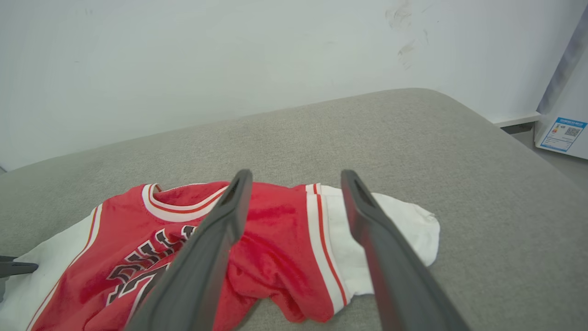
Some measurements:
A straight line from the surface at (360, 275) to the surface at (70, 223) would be 38 centimeters long.
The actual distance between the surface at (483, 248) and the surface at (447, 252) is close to 3 centimeters.
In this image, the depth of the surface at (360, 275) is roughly 19 centimeters.
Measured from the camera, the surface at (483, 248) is 19 centimeters away.
